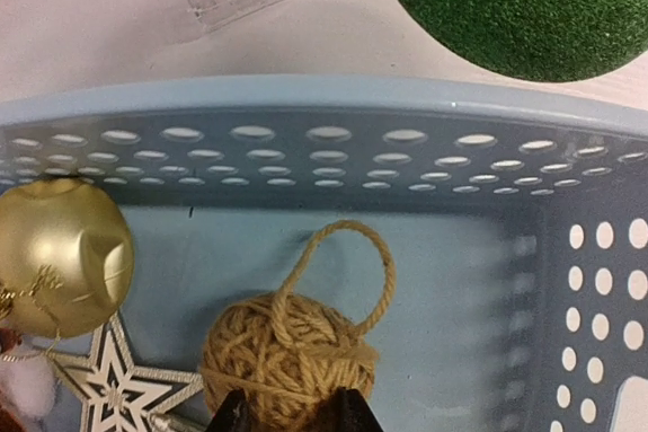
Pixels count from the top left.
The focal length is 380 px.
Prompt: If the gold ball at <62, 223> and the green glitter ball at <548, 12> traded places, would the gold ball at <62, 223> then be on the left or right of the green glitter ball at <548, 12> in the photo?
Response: right

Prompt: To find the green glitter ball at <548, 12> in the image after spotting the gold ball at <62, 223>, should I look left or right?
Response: right

